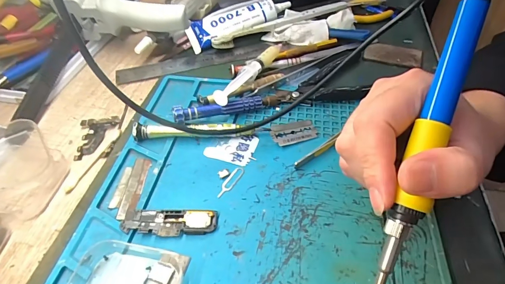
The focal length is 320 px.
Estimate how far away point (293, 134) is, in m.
0.281
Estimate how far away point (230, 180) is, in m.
0.249
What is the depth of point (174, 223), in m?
0.223
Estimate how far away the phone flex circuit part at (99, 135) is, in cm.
29.5
